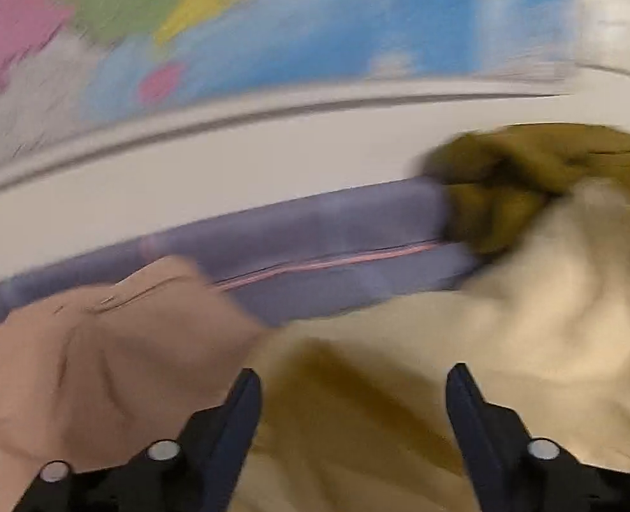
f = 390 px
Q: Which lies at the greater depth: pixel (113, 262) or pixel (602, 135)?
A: pixel (602, 135)
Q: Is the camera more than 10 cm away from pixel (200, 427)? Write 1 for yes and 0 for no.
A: 0
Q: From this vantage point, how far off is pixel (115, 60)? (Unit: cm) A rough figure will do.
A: about 25 cm
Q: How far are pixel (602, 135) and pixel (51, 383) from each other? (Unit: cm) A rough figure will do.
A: about 62 cm
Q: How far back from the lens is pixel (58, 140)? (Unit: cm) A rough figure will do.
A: about 26 cm
